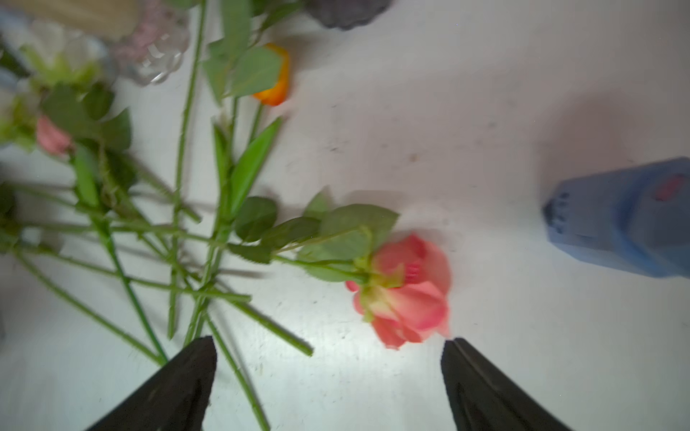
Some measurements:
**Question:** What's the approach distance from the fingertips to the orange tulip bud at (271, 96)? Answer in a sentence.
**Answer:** The approach depth from the fingertips to the orange tulip bud at (271, 96) is about 17.0 centimetres.

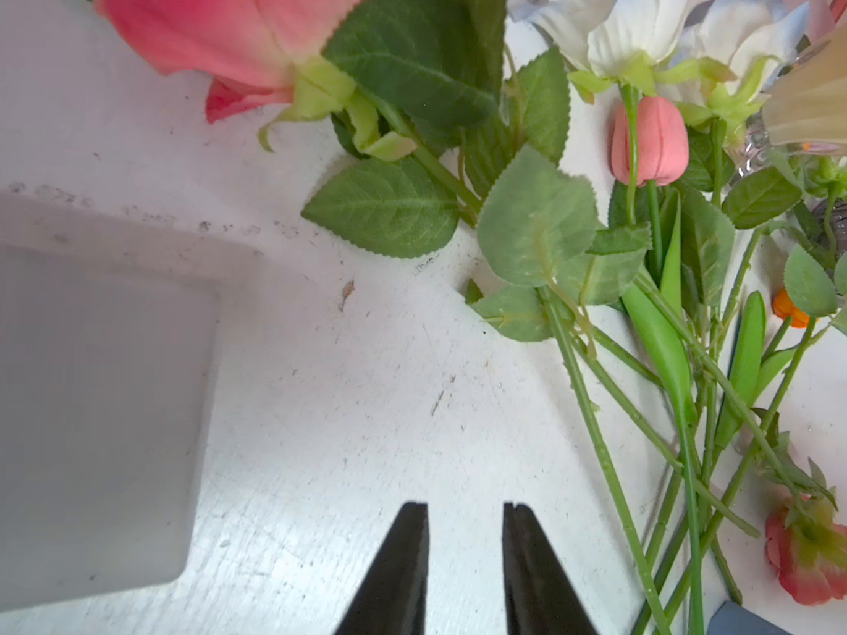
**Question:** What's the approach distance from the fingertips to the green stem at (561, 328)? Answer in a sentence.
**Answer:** The approach depth from the fingertips to the green stem at (561, 328) is about 7.7 centimetres.

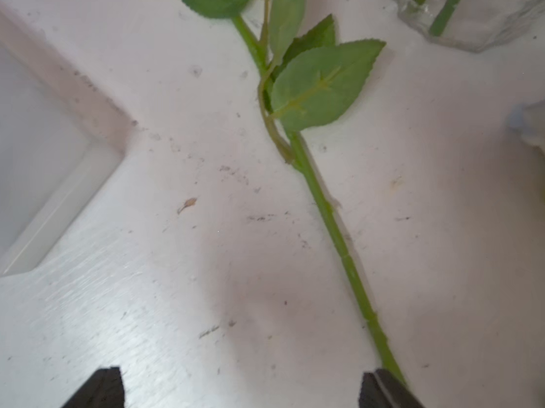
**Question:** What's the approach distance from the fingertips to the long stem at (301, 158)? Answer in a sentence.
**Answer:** The approach depth from the fingertips to the long stem at (301, 158) is about 8.8 centimetres.

